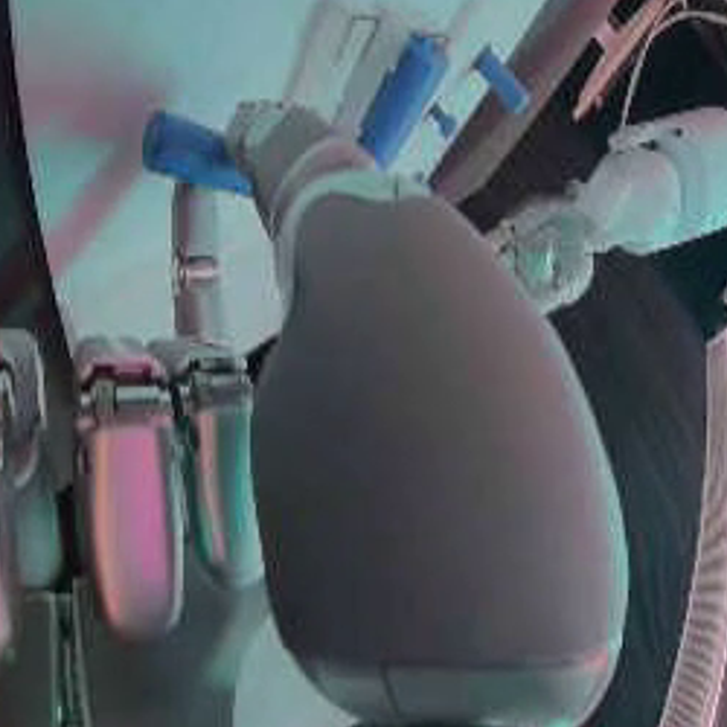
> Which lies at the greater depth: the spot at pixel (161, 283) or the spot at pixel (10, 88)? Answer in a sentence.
Comparing the spot at pixel (161, 283) with the spot at pixel (10, 88), the object at greater depth is the spot at pixel (161, 283).
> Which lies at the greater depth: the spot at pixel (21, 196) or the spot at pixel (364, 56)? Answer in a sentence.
Comparing the spot at pixel (21, 196) with the spot at pixel (364, 56), the object at greater depth is the spot at pixel (364, 56).
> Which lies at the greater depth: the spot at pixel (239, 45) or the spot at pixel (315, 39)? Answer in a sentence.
Comparing the spot at pixel (239, 45) with the spot at pixel (315, 39), the object at greater depth is the spot at pixel (315, 39).
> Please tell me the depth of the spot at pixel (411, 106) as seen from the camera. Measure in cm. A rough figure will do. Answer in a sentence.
In camera coordinates, the spot at pixel (411, 106) has a depth of 17 cm.
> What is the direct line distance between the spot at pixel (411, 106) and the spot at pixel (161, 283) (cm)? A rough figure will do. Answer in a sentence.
Going straight from the spot at pixel (411, 106) to the spot at pixel (161, 283) covers 15 cm.
